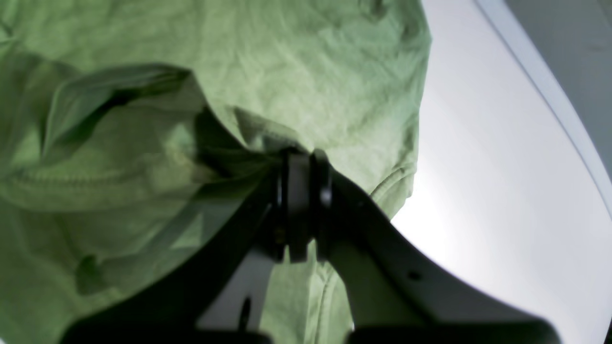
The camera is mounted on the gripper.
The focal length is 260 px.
Tell me how far into the scene the cloth at (268, 71) sits, measured from the camera. Answer in cm. A rough figure will do. Digits only.
17
Could you figure out which of point (563, 204) and point (398, 18) is farther away?
point (563, 204)
Tell me how far into the scene point (311, 37) sits, measured from the camera. Answer in cm. A rough figure will do. Digits only.
19
Give the depth of point (263, 109) relative to the camera. Answer in cm. A rough figure will do. Digits only.
17
Camera-to-point (596, 322) range? Answer in cm. A rough figure will do. Digits only.
37
Depth estimate for point (19, 305), please. Answer in cm. A rough figure will do. Digits only.
11
More than 60 centimetres between the camera and point (484, 163)?
no
